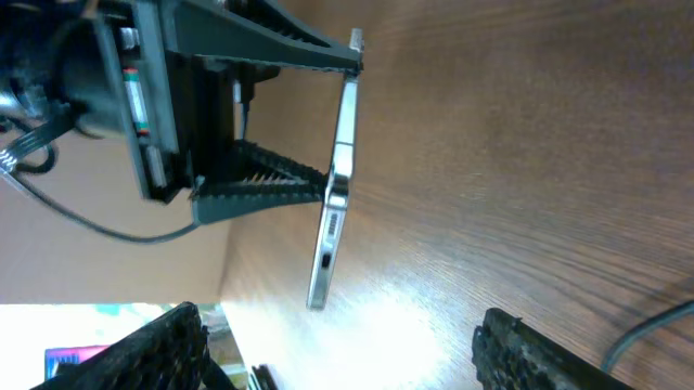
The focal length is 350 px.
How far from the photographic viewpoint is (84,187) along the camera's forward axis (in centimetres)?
69.5

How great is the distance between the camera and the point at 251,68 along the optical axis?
0.788ft

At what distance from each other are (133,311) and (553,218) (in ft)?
8.181

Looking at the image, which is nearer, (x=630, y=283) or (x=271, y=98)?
(x=630, y=283)

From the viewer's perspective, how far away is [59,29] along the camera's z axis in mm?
158

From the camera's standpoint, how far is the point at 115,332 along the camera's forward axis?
2.112 meters

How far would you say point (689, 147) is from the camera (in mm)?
163

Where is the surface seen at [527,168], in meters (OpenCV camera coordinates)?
(0.120, -0.017, 0.229)

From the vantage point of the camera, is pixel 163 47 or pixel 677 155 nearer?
pixel 163 47

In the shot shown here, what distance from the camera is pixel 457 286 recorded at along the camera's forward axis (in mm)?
266

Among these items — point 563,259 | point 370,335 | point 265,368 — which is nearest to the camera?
point 563,259

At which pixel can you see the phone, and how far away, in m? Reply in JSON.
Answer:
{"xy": [331, 206], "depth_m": 0.121}

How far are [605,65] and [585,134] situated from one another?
4.0 cm

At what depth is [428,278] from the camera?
0.292 meters

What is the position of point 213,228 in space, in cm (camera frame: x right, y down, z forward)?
(-30.9, 8.1, 83.1)

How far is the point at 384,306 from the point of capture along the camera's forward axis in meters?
0.335

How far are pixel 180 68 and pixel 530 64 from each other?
0.708 ft

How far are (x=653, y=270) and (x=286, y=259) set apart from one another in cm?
44.9
